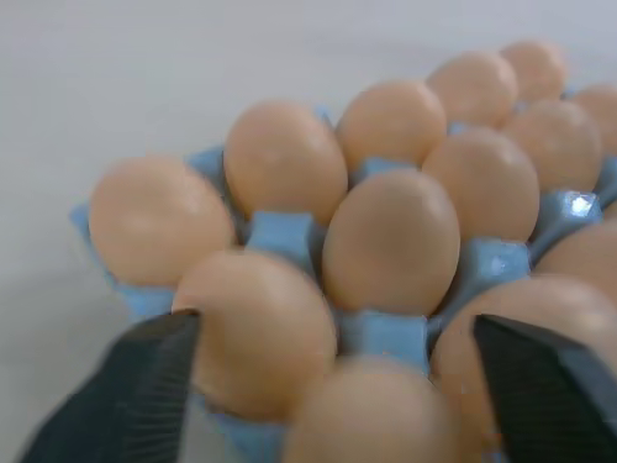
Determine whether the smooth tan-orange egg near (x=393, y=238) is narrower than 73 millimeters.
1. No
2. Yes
2
